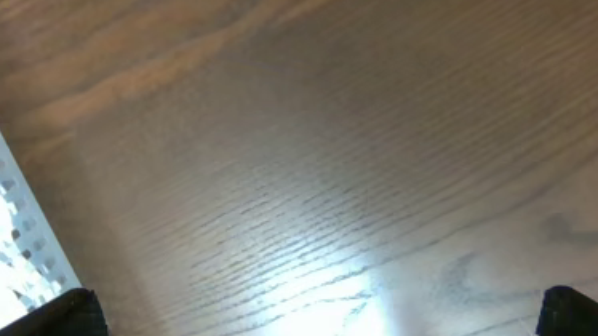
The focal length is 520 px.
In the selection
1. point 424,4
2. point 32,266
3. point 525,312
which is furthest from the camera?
point 525,312

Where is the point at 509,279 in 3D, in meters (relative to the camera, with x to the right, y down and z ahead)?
(0.135, 0.071, 0.333)

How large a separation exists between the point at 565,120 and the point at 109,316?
31.8cm

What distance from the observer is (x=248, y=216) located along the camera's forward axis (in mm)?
333

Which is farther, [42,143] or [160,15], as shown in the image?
[42,143]

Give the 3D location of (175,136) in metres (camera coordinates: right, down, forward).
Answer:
(-0.076, -0.019, 0.322)

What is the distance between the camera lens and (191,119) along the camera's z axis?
1.043ft

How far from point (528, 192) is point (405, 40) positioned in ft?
0.40

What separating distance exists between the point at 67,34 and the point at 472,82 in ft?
0.80

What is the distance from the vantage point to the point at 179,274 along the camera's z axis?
346mm

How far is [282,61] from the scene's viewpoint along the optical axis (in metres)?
0.30

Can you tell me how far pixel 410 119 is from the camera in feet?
1.02

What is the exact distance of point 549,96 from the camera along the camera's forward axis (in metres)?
0.30

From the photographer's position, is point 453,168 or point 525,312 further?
point 525,312

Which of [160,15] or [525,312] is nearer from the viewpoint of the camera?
[160,15]

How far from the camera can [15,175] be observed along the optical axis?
12.88 inches

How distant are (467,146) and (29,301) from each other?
27.9cm

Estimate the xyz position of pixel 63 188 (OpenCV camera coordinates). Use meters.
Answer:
(-0.150, 0.012, 0.335)

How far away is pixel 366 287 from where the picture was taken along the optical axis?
34.1cm

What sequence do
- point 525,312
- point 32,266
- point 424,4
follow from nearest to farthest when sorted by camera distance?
point 424,4
point 32,266
point 525,312

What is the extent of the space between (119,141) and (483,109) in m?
0.22

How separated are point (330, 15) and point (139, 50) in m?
0.12

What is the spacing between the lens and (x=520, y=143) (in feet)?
1.01
